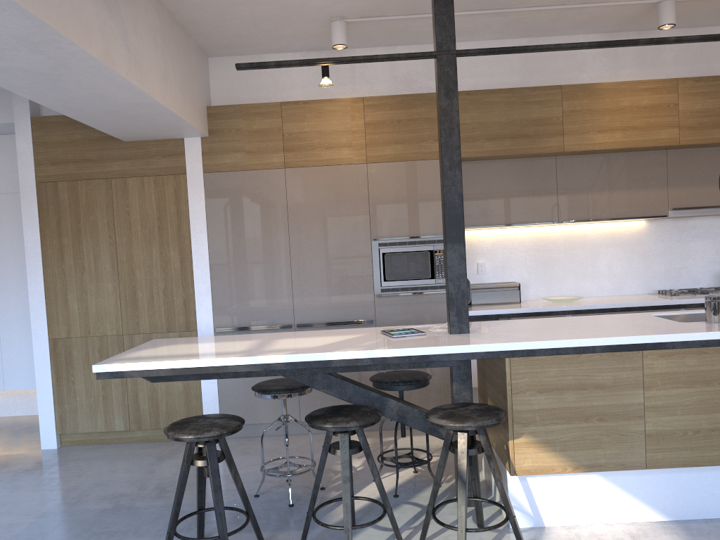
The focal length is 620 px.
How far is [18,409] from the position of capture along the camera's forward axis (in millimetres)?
5801

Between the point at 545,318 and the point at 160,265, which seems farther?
the point at 160,265

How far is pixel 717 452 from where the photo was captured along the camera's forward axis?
112 inches

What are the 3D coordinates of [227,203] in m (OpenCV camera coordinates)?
(-0.97, -0.56, 4.58)

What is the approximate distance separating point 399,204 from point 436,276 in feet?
1.94

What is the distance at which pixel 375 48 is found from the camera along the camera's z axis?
4.66 meters

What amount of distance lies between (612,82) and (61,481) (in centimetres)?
463

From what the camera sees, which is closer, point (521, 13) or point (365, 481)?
point (365, 481)

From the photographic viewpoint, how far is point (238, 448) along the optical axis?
4450 mm

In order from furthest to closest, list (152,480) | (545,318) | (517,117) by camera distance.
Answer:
1. (517,117)
2. (152,480)
3. (545,318)

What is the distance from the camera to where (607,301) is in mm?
4693

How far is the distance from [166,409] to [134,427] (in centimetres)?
28

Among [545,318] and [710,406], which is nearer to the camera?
[710,406]

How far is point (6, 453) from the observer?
15.2 feet

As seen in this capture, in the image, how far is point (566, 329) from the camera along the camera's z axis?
10.3ft

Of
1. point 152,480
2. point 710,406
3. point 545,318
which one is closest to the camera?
point 710,406

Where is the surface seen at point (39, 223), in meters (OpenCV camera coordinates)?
(-2.37, -0.41, 4.61)

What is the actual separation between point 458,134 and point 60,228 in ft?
10.1

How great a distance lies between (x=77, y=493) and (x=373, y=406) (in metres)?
1.95

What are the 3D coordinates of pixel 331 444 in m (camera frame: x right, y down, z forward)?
(-0.13, 0.76, 2.87)

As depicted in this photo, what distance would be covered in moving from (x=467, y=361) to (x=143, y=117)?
2.43 meters

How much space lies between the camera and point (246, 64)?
3.13 meters

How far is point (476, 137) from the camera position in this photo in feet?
14.9
